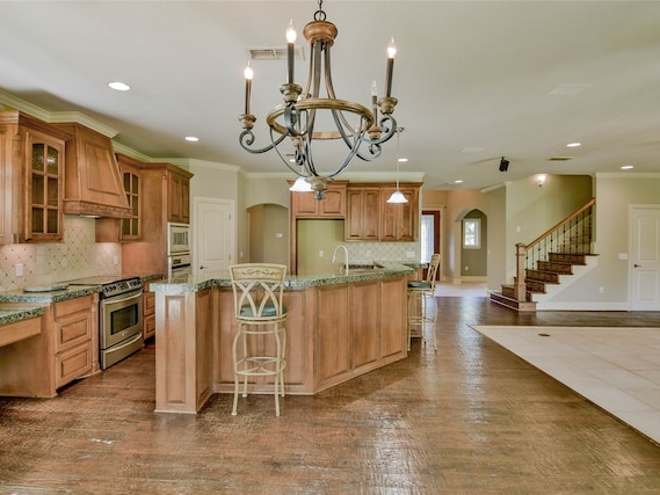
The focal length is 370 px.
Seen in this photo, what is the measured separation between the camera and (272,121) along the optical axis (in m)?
2.00

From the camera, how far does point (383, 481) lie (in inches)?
83.6

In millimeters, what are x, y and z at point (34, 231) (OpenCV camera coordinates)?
(-2718, -149, 3320)

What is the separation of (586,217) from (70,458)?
9810 mm

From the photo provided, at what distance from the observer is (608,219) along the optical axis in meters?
7.63

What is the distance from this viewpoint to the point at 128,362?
407cm

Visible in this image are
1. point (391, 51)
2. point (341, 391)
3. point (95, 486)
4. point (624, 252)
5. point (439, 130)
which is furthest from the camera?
point (624, 252)

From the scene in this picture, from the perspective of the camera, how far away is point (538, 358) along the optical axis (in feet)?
14.6

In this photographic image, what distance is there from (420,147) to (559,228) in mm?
5253

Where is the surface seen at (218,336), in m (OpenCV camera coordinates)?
(-0.99, 0.79, 3.26)

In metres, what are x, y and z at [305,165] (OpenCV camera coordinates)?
(-0.16, -0.52, 2.33)

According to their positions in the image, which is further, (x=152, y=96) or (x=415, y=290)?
(x=415, y=290)

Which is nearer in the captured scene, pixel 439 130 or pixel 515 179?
pixel 439 130

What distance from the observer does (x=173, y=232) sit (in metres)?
5.21

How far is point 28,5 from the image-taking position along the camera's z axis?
6.80 feet

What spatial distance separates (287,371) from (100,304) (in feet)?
6.81

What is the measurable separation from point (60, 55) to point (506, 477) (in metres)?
4.06

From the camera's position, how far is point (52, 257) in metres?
3.91

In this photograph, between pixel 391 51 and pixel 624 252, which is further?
pixel 624 252

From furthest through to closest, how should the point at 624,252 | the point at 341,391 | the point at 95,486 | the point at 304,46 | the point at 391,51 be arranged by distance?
the point at 624,252 → the point at 341,391 → the point at 304,46 → the point at 95,486 → the point at 391,51

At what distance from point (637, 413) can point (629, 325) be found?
4108 millimetres

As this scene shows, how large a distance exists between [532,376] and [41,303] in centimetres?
466

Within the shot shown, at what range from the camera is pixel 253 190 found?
7.28 m
